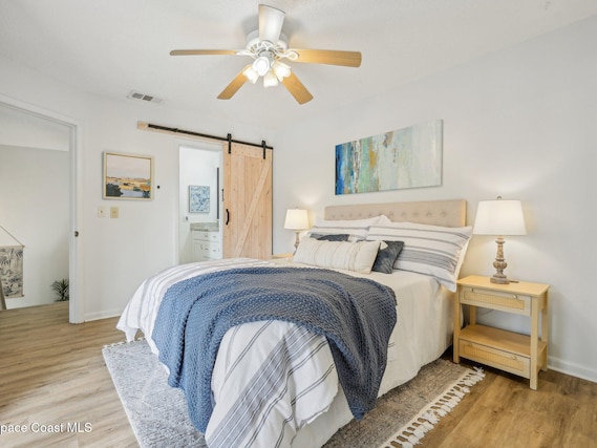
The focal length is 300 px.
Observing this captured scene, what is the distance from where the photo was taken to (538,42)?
2.32m

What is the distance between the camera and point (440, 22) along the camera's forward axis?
6.91 feet

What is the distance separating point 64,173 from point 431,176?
18.6 feet

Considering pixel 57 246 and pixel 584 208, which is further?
pixel 57 246

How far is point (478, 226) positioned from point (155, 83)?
10.5 feet

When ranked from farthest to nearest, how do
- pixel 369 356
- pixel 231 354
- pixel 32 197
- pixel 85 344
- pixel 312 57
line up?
pixel 32 197, pixel 85 344, pixel 312 57, pixel 369 356, pixel 231 354

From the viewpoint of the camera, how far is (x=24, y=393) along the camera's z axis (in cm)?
175

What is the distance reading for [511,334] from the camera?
93.2 inches

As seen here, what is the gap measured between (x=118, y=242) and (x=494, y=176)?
151 inches

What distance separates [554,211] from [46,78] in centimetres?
451

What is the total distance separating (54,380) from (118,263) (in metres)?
1.58

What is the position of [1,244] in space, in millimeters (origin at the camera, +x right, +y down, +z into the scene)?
(-4544, 320, 4320)

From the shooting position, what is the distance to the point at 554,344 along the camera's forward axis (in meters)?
2.26

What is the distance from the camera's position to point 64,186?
4866 millimetres

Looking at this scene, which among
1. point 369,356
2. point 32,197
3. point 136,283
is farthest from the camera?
point 32,197

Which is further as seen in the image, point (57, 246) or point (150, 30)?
point (57, 246)

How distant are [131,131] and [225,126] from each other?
48.3 inches

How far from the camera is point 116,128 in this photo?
129 inches

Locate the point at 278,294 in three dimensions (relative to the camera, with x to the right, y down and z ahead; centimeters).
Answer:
(-9, 32, 135)

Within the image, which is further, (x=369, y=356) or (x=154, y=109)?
(x=154, y=109)

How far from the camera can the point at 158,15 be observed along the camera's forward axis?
6.39 feet

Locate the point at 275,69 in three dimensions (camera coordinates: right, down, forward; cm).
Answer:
(-18, -115, 219)

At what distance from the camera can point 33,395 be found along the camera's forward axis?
175cm
